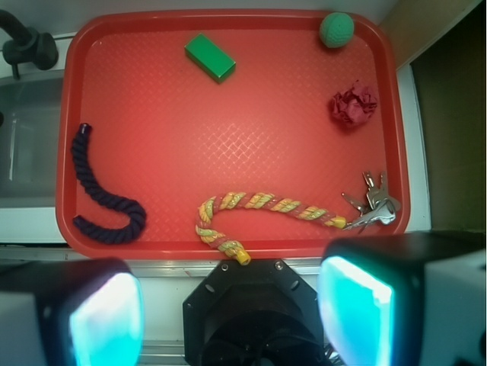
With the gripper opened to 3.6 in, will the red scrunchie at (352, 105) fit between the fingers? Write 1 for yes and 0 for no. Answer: 1
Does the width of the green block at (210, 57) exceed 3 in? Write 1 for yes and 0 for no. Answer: 0
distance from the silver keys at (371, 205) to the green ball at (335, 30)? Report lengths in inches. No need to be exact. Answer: 8
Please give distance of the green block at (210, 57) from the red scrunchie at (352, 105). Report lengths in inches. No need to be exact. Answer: 7
